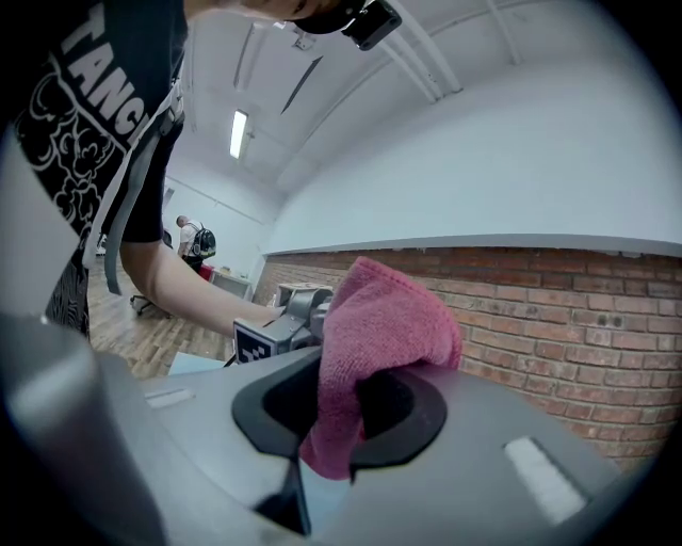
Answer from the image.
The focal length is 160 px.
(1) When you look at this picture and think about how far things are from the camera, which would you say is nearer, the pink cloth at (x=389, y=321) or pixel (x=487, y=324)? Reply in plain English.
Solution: I'd say the pink cloth at (x=389, y=321).
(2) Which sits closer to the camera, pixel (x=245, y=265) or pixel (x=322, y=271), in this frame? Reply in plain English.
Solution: Pixel (x=322, y=271), by the look of it.
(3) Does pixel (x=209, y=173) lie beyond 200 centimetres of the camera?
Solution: yes
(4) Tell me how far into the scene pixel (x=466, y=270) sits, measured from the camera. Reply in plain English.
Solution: The depth is 58 centimetres.
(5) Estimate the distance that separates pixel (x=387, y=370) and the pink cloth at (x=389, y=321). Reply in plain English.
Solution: Roughly 2 centimetres in a straight line.
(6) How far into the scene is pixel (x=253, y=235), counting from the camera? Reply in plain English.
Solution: Roughly 352 centimetres.
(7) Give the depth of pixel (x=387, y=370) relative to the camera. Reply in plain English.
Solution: Depth: 7 centimetres.
